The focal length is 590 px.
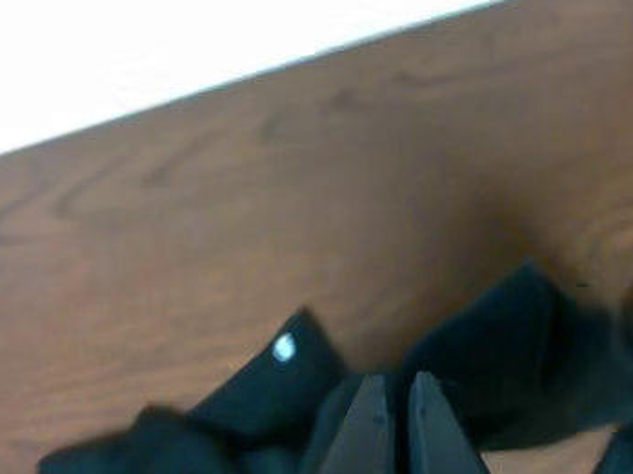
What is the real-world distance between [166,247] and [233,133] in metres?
0.15

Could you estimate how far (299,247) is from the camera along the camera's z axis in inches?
23.89

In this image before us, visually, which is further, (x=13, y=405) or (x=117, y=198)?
(x=117, y=198)

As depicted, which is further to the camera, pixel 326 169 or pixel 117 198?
pixel 117 198

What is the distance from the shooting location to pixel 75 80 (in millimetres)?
665

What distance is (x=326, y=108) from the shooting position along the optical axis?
0.67 m

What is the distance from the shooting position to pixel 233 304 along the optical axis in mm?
597

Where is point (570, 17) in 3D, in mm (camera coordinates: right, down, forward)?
(301, -262, 655)

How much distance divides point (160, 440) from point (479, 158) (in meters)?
0.40

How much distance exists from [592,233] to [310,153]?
1.007ft

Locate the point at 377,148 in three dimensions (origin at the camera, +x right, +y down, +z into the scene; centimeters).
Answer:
(6.8, -9.7, 63.7)

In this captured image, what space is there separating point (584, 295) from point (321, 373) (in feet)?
0.82

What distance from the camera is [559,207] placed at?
56.2 cm

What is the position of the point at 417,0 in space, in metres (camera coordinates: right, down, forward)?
(0.117, -0.273, 0.659)

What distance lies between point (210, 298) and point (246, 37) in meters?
0.29

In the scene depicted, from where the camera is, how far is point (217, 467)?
506 millimetres

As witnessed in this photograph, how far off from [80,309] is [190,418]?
172mm

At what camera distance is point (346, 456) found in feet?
0.22

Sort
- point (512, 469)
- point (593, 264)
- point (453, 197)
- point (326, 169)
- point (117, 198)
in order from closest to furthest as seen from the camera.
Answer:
point (512, 469), point (593, 264), point (453, 197), point (326, 169), point (117, 198)

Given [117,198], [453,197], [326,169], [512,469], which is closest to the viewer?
[512,469]

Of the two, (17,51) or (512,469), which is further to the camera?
(17,51)

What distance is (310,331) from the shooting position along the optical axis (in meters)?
0.56

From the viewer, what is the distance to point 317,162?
645 mm
